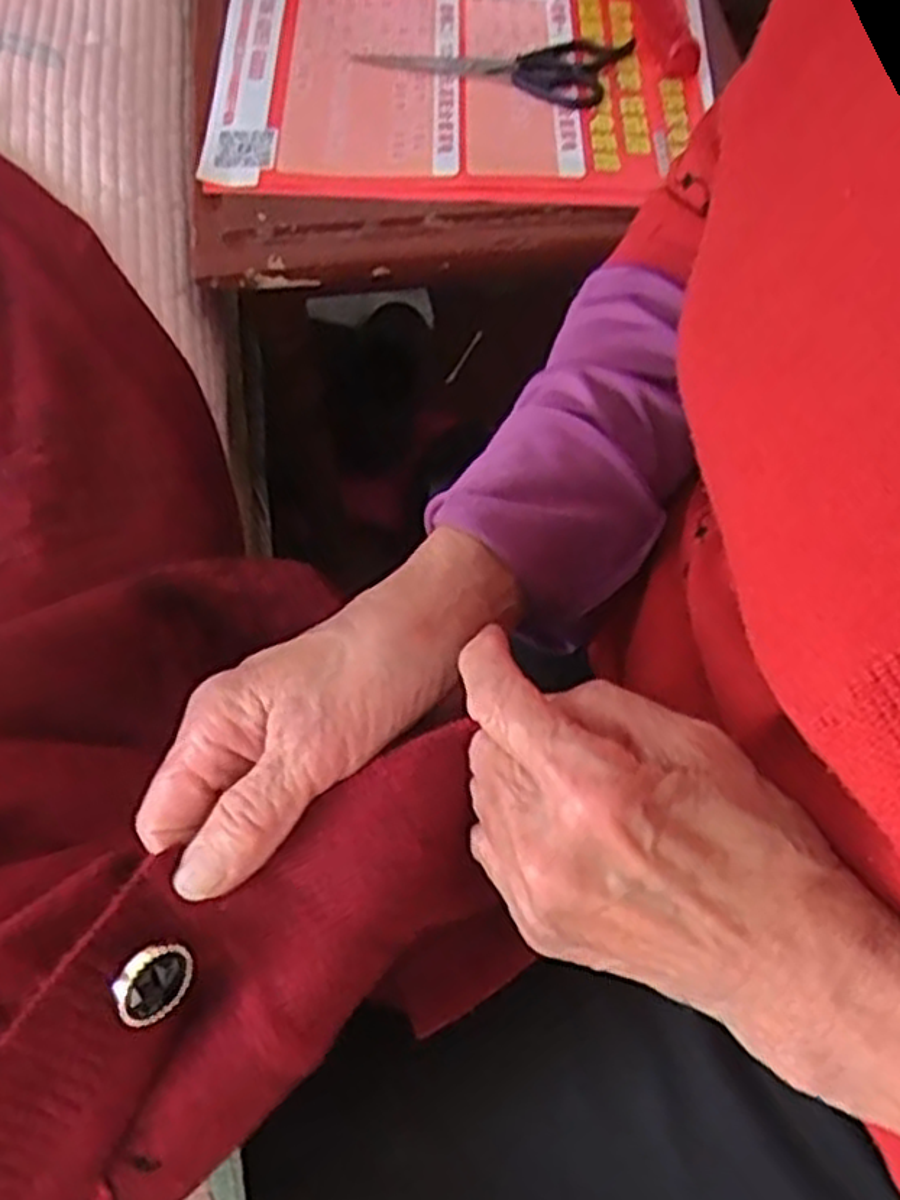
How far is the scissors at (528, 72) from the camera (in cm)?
57.7
